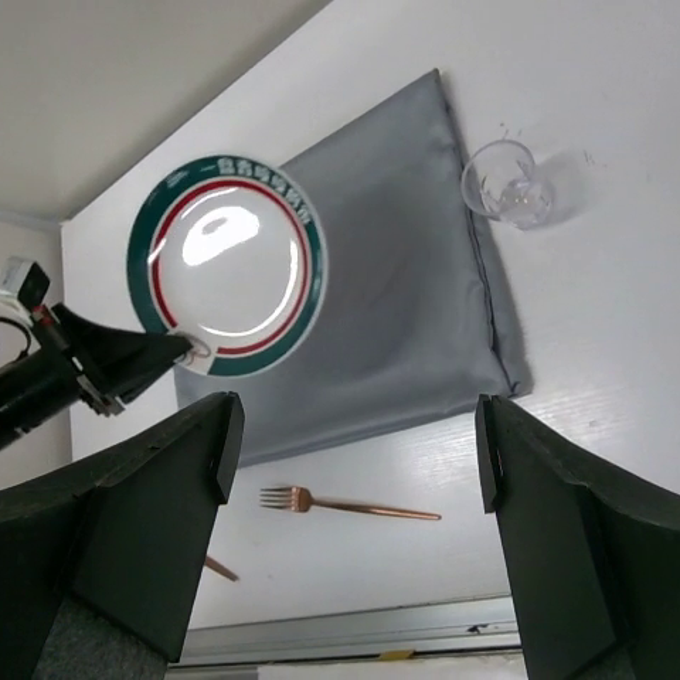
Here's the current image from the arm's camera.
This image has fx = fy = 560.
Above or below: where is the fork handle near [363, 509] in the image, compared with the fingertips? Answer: below
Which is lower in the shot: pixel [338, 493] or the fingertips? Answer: pixel [338, 493]
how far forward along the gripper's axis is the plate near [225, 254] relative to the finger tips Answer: 30.8 cm
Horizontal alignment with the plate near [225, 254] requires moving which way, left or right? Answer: left
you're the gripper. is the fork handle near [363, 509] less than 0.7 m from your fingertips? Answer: yes
